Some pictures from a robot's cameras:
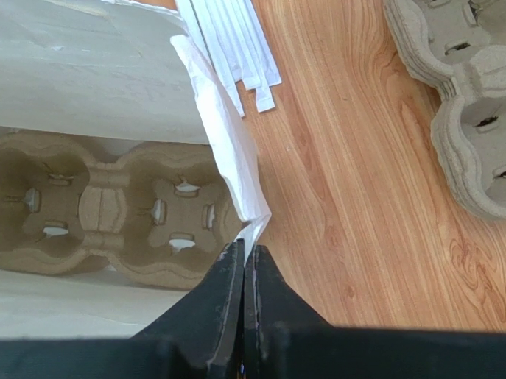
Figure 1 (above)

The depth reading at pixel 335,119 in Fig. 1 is 41.1 cm.
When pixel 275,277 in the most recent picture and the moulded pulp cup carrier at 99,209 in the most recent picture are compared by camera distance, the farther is the moulded pulp cup carrier at 99,209 in the most recent picture.
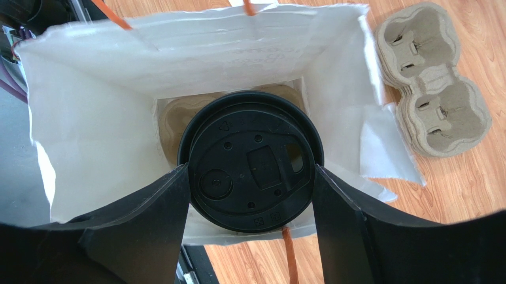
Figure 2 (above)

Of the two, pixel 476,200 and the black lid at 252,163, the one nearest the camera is the black lid at 252,163.
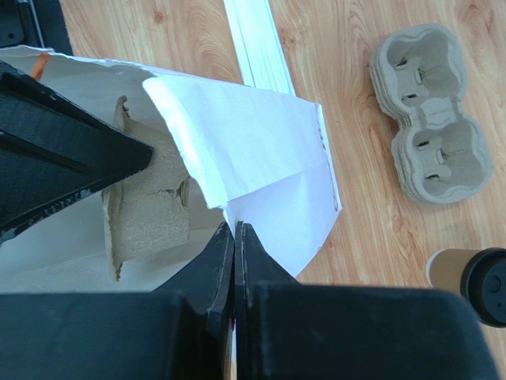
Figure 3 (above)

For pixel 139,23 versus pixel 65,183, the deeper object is pixel 139,23.
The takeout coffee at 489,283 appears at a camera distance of 39.4 cm.
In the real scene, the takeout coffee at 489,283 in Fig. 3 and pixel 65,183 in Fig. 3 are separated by 43.5 cm, point to point.
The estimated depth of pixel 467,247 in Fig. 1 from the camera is 40.8 cm.
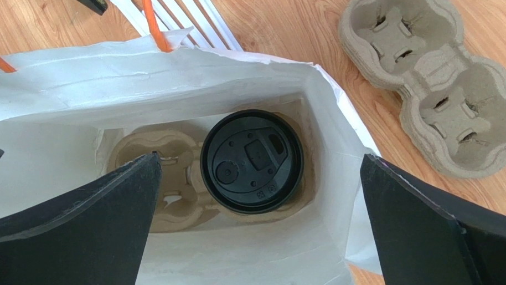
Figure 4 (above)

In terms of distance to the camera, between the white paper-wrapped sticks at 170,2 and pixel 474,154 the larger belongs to the white paper-wrapped sticks at 170,2.
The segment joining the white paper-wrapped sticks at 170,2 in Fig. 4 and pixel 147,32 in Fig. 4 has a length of 4.7 cm.
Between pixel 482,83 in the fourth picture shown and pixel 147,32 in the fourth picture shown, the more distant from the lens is pixel 147,32 in the fourth picture shown.
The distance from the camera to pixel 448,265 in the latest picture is 8.1 cm.
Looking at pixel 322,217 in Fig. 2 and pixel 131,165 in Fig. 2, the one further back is pixel 131,165 in Fig. 2.
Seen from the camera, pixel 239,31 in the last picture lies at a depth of 42.4 cm.
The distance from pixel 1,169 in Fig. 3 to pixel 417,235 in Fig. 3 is 49.3 cm.
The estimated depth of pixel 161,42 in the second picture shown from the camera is 18.9 cm.
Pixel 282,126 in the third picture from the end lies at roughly 13.7 cm from the camera.
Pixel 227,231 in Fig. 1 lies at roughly 38.3 cm from the camera.
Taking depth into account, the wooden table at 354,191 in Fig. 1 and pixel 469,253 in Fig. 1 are 11.1 cm apart.
